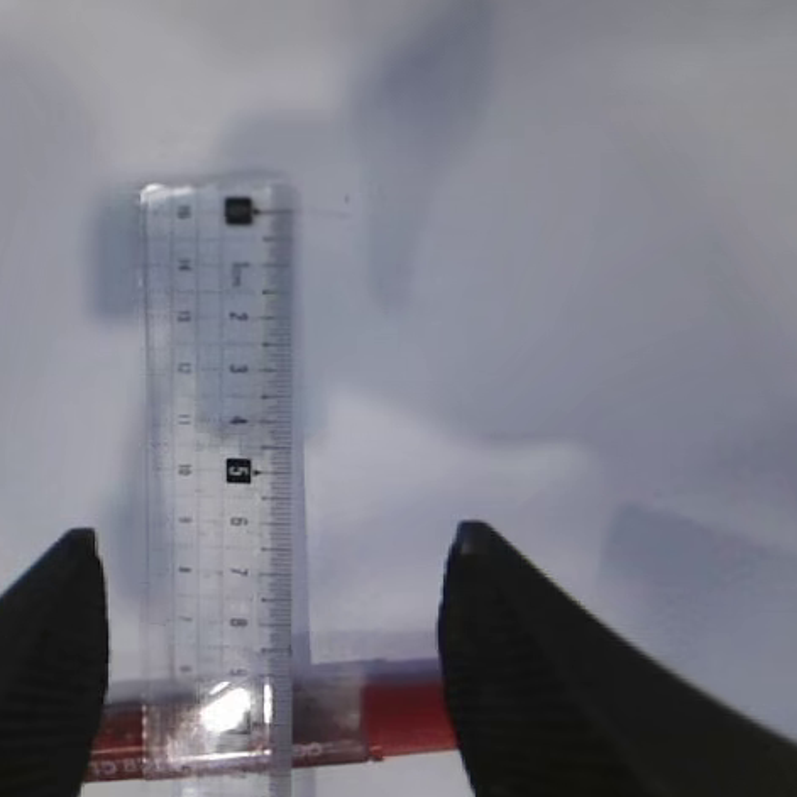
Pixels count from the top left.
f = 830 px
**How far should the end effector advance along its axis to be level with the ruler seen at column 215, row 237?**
2.2 inches

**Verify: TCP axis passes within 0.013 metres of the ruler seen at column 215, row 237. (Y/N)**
N

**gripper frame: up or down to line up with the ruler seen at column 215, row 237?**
up

